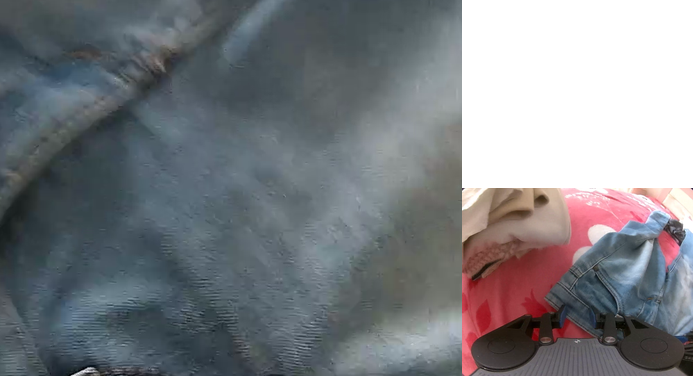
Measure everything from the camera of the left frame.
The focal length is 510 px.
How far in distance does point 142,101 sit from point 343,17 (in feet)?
0.28

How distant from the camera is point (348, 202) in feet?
0.55

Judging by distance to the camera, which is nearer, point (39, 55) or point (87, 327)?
point (87, 327)

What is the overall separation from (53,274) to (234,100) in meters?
0.10

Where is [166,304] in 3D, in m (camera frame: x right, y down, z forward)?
(-0.022, 0.040, 0.176)

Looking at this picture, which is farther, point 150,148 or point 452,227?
point 150,148

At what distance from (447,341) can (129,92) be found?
0.14 metres

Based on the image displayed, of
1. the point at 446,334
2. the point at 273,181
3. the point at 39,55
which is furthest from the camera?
the point at 39,55

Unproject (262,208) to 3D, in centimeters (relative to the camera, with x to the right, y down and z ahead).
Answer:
(1.1, 0.7, 17.7)

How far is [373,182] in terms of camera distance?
168 millimetres

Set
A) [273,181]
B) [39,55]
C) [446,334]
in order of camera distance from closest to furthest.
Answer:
[446,334] → [273,181] → [39,55]

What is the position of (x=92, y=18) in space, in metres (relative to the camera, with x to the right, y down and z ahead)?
(-0.058, -0.074, 0.209)

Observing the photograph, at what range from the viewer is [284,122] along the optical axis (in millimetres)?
186

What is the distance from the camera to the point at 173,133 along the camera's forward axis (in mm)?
193

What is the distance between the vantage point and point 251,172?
0.597 ft

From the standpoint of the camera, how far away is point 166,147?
0.19m

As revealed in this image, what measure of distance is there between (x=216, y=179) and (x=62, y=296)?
73 mm

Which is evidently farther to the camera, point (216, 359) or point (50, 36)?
point (50, 36)

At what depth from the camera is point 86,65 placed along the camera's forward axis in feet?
0.67

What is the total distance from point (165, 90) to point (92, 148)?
0.04m

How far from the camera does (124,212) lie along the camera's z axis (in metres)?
0.19

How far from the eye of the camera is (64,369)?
0.18 m

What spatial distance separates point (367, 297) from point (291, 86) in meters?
0.08
